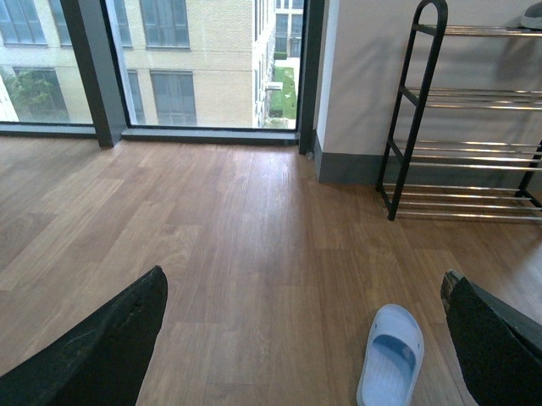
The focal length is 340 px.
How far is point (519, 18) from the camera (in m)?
0.86
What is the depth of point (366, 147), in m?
1.15
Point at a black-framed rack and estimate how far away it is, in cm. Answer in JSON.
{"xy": [472, 200], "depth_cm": 115.8}
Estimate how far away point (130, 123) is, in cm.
162.6
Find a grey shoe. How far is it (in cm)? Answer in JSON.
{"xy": [529, 21], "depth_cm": 81.8}
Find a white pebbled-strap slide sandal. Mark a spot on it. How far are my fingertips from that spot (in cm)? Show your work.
Where the fingertips would meet: pixel (300, 278), depth ≈ 10.2 cm
White pebbled-strap slide sandal: pixel (394, 354), depth ≈ 60.0 cm
Ahead = object depth − fingertip depth = 60.0 − 10.2 = 49.8 cm
Right of the fingertips ≈ 21.2 cm
Down from the fingertips ≈ 24.2 cm
Total distance = √(ahead² + right² + down²) = √(49.8² + 21.2² + 24.2²) = 59.3 cm
